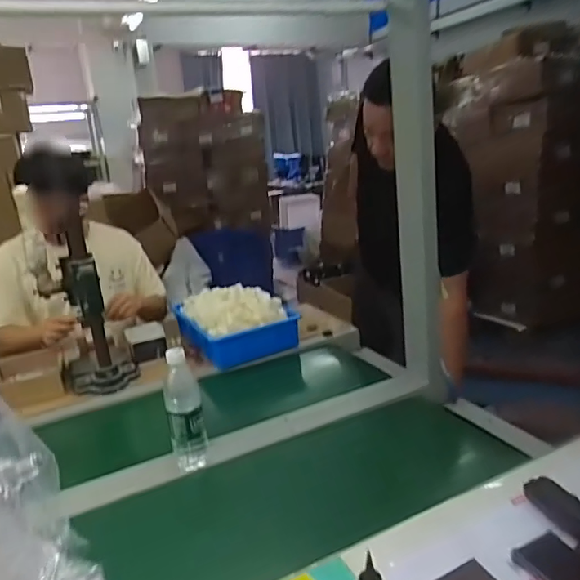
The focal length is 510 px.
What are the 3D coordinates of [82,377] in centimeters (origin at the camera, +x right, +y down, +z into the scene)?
(-53.4, 22.6, 130.9)

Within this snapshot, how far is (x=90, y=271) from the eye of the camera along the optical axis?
1211 mm

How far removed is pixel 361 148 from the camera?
158.7cm

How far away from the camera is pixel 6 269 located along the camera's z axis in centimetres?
157.6

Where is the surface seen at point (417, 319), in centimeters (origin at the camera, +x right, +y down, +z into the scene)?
(29.0, 6.8, 115.2)

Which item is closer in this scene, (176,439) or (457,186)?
(176,439)

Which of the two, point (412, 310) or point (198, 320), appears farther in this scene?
point (198, 320)

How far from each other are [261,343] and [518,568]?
0.846m

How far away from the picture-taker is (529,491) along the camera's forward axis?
2.508ft

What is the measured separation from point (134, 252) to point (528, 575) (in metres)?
1.448

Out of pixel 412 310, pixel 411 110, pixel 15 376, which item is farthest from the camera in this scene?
pixel 15 376

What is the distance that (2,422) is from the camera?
0.284m

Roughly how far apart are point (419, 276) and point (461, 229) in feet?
1.841

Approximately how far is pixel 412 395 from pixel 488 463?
0.207 meters

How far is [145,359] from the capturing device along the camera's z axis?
140.3 centimetres

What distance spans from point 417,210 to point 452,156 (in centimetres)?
46.3

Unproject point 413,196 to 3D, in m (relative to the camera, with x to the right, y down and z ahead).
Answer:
(0.261, -0.197, 1.069)

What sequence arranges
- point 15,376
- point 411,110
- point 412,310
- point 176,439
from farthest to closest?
point 15,376 → point 412,310 → point 411,110 → point 176,439

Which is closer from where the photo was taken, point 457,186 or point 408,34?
point 408,34

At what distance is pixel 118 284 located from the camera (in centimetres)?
166.7

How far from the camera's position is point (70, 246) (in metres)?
1.277

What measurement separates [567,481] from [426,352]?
0.372 metres

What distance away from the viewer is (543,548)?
703mm
